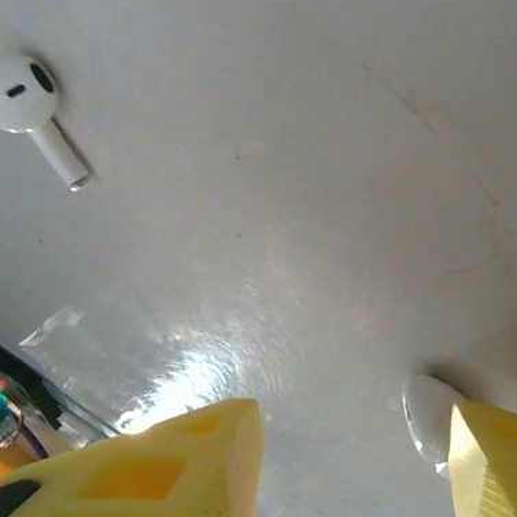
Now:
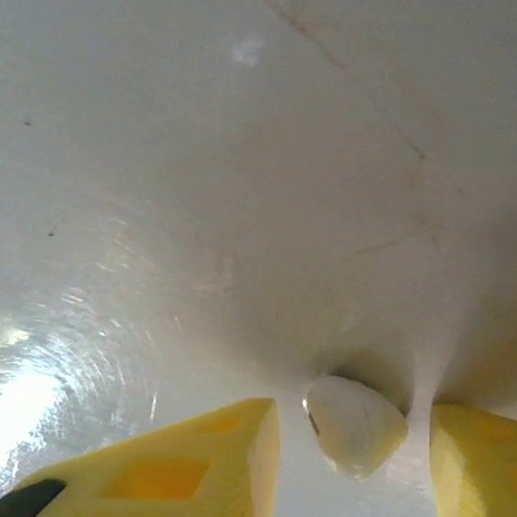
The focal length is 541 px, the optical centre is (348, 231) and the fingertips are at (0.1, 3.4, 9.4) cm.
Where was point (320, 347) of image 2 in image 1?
[420, 348]
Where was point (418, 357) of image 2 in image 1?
[498, 360]
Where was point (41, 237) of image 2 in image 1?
[231, 238]
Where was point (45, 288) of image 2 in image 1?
[228, 277]
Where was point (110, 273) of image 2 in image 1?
[273, 270]
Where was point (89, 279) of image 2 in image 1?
[259, 273]
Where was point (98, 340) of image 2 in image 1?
[258, 322]
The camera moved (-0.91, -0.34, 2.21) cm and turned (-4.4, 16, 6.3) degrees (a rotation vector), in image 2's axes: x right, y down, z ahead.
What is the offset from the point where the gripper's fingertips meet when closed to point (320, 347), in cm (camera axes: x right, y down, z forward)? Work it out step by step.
In image 1: (420, 348)
Lens distortion: small
With the camera's turn undone = (420, 348) rotated by (4.4, -16, -6.3) degrees = (278, 305)
Disparity in x = 278 - 320 = -42 px
Pixels from centre = 278 - 348 = -70 px
Depth = (focal length * move right - pixels from centre * move ahead) / disparity = (541 * (-0.91) - (-70) * 2.21) / (-42) = (-492.31 - (-154.7)) / (-42) = -337.61 / (-42) = 8.0 cm
Right of the camera = (x - centre x) * depth / focal length = (320 - 348) * 8.0 / 541 = -0.4 cm
Down from the camera = (y - centre y) * depth / focal length = (347 - 231) * 8.0 / 541 = 1.7 cm
From the fingertips = (right, down, depth) - fingertips = (-0.4, 1.7, 8.0) - (0.1, 3.4, 9.4) = (-0.5, -1.7, -1.4) cm
Between the fingers? no
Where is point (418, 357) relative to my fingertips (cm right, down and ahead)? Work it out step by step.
In image 1: (498, 360)
Lens distortion: small
With the camera's turn undone = (498, 360) rotated by (4.4, -16, -6.3) degrees = (353, 304)
Disparity in x = 353 - 418 = -65 px
Pixels from centre = 353 - 348 = 5 px
Depth = (focal length * move right - pixels from centre * move ahead) / disparity = (541 * (-0.91) - 5 * 2.21) / (-65) = (-492.31 - 11.05) / (-65) = -503.36 / (-65) = 7.7 cm
Right of the camera = (x - centre x) * depth / focal length = (418 - 348) * 7.7 / 541 = 1.0 cm
Down from the camera = (y - centre y) * depth / focal length = (357 - 231) * 7.7 / 541 = 1.8 cm
From the fingertips = (right, down, depth) - fingertips = (1.0, 1.8, 7.7) - (0.1, 3.4, 9.4) = (0.9, -1.6, -1.7) cm
Between the fingers? no
